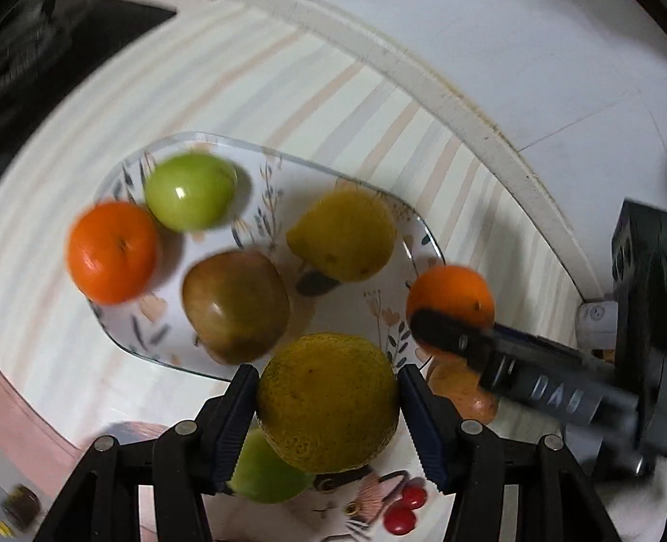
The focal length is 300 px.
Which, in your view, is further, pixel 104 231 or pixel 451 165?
pixel 451 165

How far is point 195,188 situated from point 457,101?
281 millimetres

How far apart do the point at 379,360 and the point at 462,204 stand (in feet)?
0.799

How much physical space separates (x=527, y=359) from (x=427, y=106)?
0.305 meters

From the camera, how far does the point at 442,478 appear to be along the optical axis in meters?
0.059

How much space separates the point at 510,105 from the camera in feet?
0.786

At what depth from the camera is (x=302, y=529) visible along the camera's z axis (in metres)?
0.181

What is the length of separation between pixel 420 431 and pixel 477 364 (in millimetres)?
55

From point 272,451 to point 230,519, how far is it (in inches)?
4.11

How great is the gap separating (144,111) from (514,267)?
42.2cm

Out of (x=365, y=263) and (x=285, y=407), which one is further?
(x=365, y=263)

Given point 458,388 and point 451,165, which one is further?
point 451,165

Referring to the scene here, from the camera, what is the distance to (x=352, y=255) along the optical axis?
170 millimetres

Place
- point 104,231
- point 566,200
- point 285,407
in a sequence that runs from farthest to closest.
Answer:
point 566,200 → point 104,231 → point 285,407

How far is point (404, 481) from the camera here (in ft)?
0.720

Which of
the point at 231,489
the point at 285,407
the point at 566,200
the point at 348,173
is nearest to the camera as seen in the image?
the point at 285,407

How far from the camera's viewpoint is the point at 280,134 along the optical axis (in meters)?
0.232

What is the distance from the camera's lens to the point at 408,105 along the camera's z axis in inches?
11.41

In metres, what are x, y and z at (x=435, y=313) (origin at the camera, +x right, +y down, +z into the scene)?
(0.055, 0.022, 0.151)

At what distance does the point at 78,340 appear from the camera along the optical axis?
15.2cm

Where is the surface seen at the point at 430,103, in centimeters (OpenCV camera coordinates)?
(11.2, -19.4, 28.8)

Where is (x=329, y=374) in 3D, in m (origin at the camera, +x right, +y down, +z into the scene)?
(-0.001, 0.035, 0.094)

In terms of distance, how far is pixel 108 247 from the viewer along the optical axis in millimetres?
121
